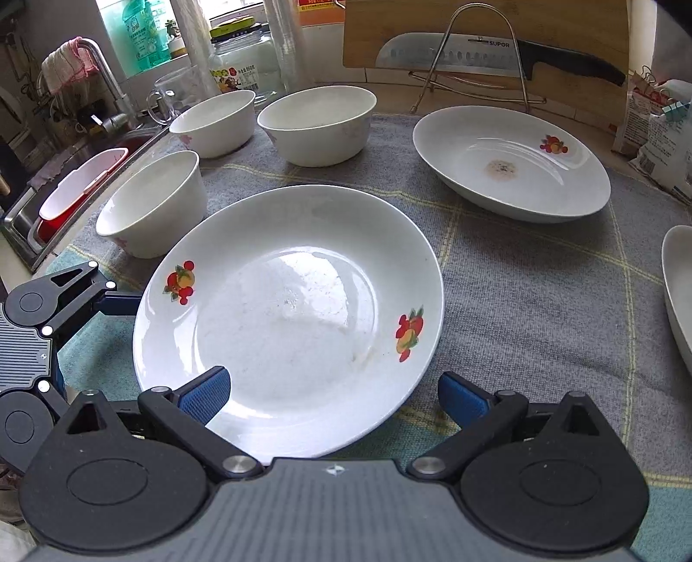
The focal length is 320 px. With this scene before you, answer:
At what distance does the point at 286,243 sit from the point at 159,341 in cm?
10.8

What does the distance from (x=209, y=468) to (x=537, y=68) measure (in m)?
0.409

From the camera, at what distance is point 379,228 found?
0.193 m

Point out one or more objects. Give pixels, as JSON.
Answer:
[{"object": "red tub", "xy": [81, 190]}]

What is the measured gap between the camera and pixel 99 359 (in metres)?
0.195

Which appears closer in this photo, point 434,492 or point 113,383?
point 434,492

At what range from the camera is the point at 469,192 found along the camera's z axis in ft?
0.631

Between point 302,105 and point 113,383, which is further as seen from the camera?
point 302,105

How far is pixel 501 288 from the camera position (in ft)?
0.597

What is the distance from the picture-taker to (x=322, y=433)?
130mm

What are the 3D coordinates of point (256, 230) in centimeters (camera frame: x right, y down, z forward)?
(-5.6, -4.7, 22.1)

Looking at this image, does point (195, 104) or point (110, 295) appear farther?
point (195, 104)

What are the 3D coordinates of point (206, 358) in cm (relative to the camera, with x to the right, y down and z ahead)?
(-7.7, 3.7, 18.0)

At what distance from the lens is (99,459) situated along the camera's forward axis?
44mm

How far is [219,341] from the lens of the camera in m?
0.186

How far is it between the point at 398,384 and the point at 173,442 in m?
0.096

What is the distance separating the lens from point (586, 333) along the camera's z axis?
0.152 m

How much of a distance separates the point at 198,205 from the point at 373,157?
163 millimetres
